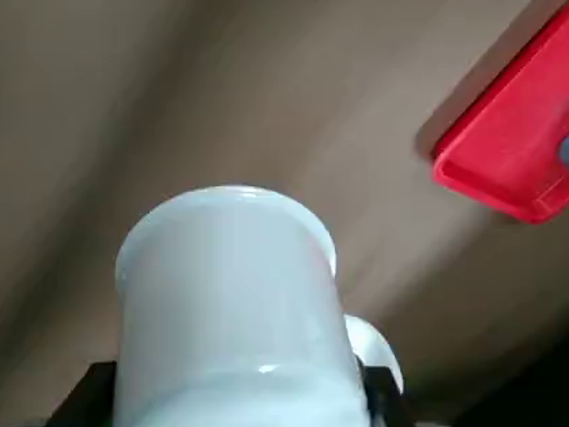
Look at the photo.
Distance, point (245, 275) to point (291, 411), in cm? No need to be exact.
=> 3
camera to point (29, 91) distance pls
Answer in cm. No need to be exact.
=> 41
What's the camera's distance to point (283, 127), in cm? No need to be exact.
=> 53
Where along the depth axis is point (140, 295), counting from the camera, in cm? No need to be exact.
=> 14
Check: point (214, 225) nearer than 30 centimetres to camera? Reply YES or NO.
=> YES
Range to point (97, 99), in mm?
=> 433
